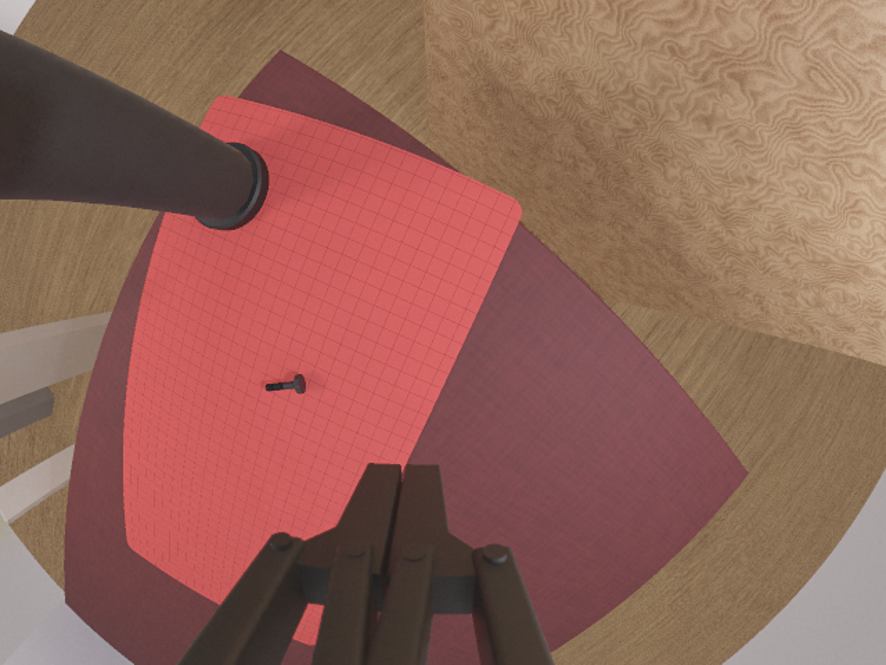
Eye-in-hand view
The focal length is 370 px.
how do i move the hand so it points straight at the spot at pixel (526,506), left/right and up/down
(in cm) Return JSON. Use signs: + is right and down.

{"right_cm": 10.7, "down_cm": 19.1}

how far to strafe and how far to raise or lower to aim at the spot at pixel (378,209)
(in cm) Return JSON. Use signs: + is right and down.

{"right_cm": -4.6, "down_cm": -12.2}

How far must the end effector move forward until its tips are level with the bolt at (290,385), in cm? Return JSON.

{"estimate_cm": 23.4}

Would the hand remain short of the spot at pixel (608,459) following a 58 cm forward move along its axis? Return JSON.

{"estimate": false}

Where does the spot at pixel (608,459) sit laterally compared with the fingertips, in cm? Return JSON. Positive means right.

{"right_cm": 19.9}

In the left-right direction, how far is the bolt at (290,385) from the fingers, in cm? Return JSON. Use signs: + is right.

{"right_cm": -13.5}

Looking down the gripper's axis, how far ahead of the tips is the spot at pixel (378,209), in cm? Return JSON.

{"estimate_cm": 24.6}

